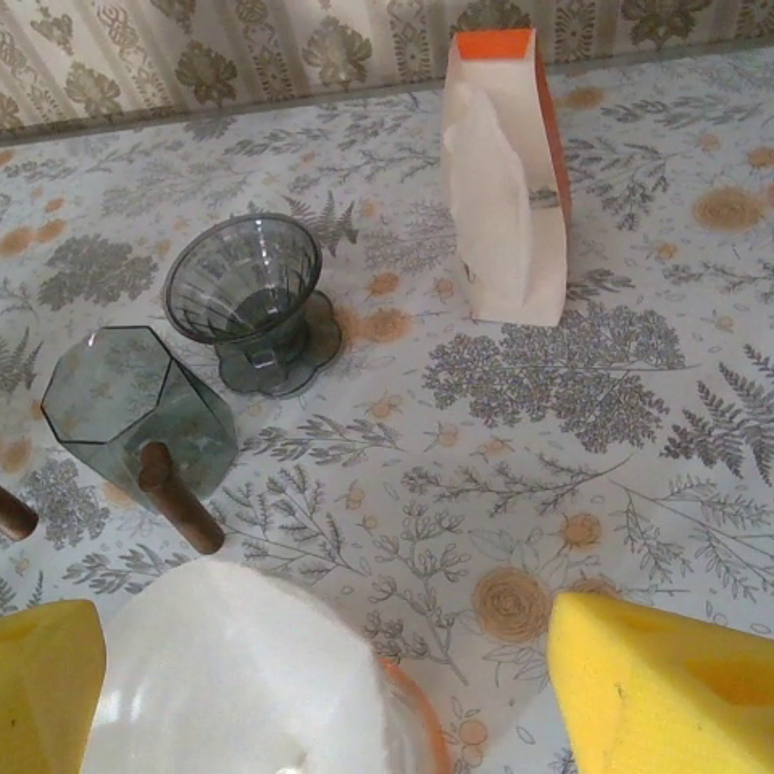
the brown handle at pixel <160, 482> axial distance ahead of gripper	200 millimetres
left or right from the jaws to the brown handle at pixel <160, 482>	Left
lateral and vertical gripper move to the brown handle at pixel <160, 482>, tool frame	79 millimetres left, then 107 millimetres down
